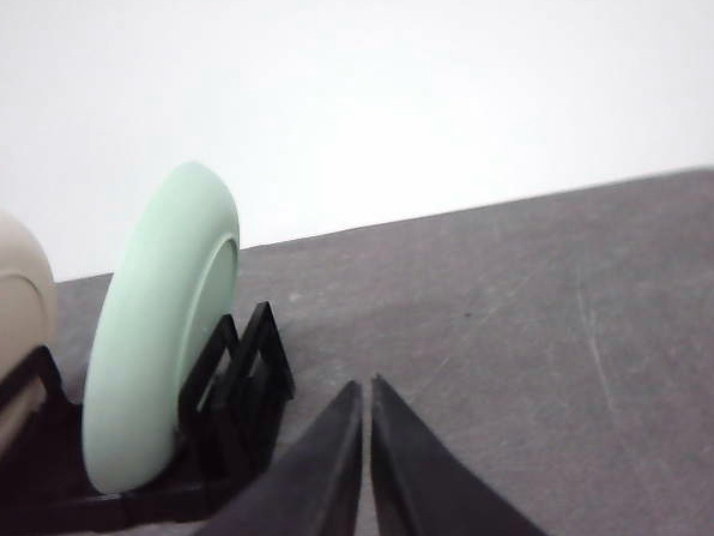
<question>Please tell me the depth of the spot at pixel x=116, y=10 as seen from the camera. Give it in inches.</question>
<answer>The camera is 25.2 in from the spot at pixel x=116, y=10.</answer>
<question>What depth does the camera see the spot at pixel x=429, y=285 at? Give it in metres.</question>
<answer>Its depth is about 0.539 m.</answer>
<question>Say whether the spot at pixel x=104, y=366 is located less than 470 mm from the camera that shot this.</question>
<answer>yes</answer>
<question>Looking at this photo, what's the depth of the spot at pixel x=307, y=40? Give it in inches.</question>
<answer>Approximately 25.4 in.</answer>
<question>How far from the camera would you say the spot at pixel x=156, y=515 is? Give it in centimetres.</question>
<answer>Maybe 32.3 cm.</answer>
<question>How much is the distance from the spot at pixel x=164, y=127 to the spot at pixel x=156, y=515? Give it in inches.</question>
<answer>approx 20.1 in</answer>
